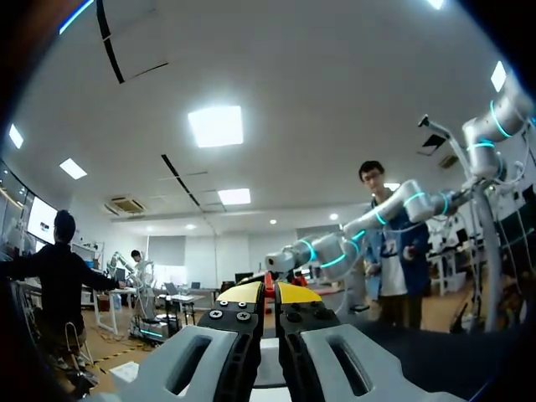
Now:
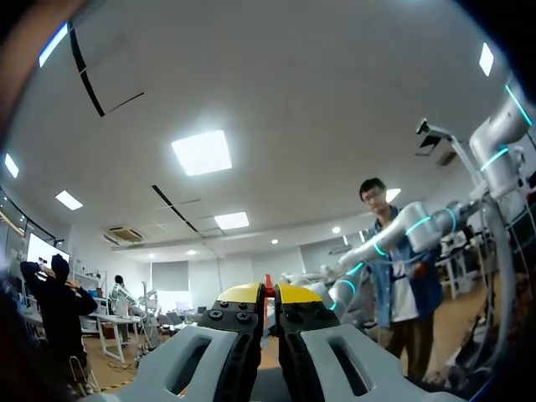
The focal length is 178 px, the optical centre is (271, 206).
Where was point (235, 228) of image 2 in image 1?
[237, 204]
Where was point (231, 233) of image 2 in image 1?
[232, 209]
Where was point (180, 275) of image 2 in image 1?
[177, 250]
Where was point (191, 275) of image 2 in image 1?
[187, 251]
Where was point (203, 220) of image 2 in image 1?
[206, 194]
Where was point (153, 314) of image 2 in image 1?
[149, 285]
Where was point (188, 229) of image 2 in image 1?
[190, 203]
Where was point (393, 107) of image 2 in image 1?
[400, 104]
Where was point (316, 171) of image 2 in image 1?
[322, 155]
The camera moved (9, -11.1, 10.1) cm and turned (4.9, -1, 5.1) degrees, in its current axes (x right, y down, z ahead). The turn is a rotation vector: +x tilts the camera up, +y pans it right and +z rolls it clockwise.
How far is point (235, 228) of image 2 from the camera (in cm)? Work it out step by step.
In image 1: (237, 204)
Lens distortion: small
With the camera's turn undone = (237, 204) rotated by (-4.9, 1, -5.1) degrees = (241, 222)
Shift in x = 241 − 235 = 6 px, too small to triangulate
Estimated depth ≈ 375.0 cm
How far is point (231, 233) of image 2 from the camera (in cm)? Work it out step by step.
In image 1: (232, 209)
Lens distortion: small
With the camera's turn undone = (232, 209) rotated by (-4.9, 1, -5.1) degrees = (236, 228)
Shift in x = 236 − 231 = 5 px, too small to triangulate
Estimated depth ≈ 390.3 cm
